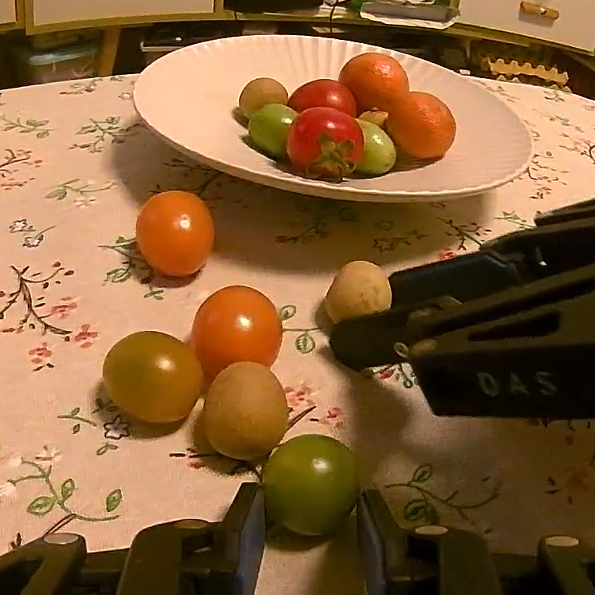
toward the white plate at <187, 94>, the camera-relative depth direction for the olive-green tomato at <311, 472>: farther
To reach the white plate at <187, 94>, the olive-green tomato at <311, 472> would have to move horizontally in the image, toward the left.
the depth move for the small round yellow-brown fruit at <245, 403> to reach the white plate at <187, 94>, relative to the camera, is farther
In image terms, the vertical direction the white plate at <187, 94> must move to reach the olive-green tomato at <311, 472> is down.
